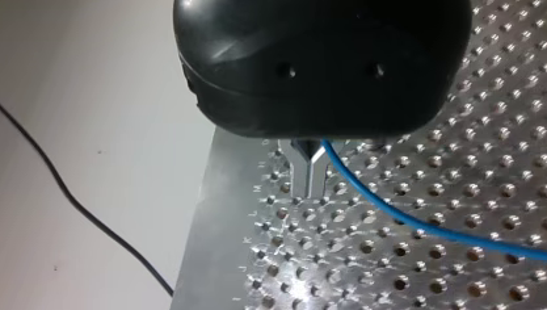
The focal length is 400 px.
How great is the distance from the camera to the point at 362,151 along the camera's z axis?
11.18 inches

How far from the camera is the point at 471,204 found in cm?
24.2

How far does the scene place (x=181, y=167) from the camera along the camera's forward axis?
0.341 metres

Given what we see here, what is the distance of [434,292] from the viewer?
0.743 ft

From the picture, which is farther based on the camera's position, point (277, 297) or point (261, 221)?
point (261, 221)

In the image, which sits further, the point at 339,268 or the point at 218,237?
the point at 218,237

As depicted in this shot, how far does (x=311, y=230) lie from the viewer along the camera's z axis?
10.56 inches

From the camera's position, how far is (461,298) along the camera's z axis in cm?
22.0

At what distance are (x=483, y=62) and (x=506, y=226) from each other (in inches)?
4.73

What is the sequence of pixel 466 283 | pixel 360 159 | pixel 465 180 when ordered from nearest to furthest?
pixel 466 283 → pixel 465 180 → pixel 360 159

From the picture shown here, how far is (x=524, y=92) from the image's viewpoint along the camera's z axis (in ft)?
0.865

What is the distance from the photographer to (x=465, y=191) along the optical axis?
0.249 meters

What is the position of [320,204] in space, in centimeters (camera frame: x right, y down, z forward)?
(3.3, 3.4, 27.6)

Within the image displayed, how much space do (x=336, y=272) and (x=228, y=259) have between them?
0.077 meters

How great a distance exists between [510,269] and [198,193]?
0.216 m

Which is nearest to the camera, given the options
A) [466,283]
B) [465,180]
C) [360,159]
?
[466,283]

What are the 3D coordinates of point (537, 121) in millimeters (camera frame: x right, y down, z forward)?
(166, -21, 252)

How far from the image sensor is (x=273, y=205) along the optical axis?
0.287 m

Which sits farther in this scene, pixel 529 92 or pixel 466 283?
pixel 529 92

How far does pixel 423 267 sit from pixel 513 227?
56mm

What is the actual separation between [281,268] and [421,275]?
3.43 inches

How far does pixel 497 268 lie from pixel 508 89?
12.1 cm

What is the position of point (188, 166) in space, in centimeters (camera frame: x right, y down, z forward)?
(-7.2, 1.0, 33.9)
